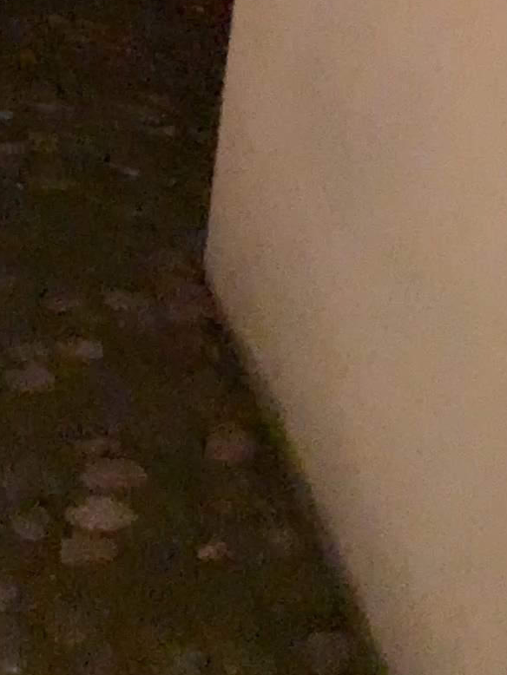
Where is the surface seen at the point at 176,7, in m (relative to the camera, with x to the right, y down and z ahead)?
(-0.23, -1.00, 4.18)

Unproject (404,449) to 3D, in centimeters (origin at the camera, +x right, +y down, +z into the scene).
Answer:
(18, 13, 162)

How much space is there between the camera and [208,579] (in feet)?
6.20

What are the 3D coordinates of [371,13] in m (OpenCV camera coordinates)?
(0.15, -0.40, 1.69)

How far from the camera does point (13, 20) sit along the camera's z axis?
385cm

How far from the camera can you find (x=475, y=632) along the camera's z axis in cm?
144

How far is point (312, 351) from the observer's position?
1.94 m

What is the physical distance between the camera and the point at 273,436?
7.13 feet

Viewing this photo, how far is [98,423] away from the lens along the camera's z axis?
2.16m

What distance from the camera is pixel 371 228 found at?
5.55ft

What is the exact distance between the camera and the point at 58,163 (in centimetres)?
303

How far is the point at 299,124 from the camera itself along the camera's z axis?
1979 mm
